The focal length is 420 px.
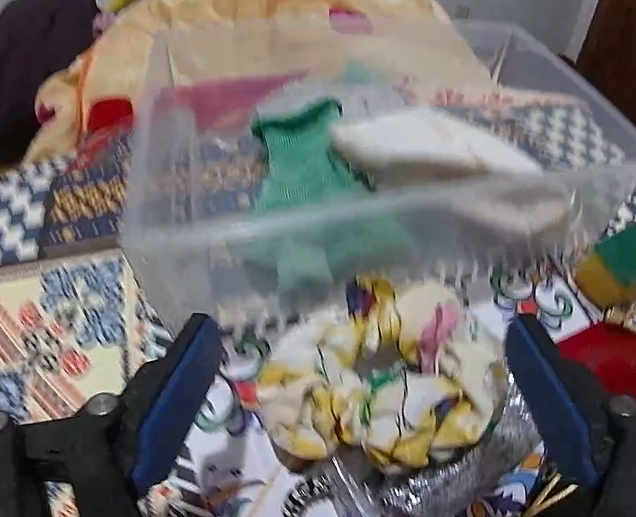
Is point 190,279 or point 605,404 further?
point 190,279

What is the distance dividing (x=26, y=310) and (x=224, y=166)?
14.8 centimetres

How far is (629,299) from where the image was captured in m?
0.188

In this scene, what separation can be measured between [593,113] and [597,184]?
0.075 meters

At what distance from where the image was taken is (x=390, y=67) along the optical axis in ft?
0.867

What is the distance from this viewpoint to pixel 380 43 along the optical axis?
248 millimetres

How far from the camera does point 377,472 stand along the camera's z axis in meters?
0.125

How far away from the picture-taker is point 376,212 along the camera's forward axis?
13.8cm

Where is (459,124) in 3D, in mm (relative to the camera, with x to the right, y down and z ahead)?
(72, -67, 197)

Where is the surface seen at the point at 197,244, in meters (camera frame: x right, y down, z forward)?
(-0.037, -0.004, 0.127)

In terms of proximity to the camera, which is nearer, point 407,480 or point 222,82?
point 407,480

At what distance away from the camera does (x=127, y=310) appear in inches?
7.48

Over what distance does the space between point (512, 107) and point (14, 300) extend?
0.363m

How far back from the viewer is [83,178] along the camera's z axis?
241 millimetres

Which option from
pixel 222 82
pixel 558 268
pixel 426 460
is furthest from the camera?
pixel 222 82

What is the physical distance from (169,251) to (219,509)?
102 mm

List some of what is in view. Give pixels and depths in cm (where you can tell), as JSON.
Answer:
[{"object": "green knit glove", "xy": [307, 170], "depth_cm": 20.8}, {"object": "cream cloth pouch", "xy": [432, 157], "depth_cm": 18.3}, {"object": "yellow floral scrunchie", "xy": [385, 402], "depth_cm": 12.4}, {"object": "clear plastic bin", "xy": [623, 157]}]

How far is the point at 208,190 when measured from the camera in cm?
23.7
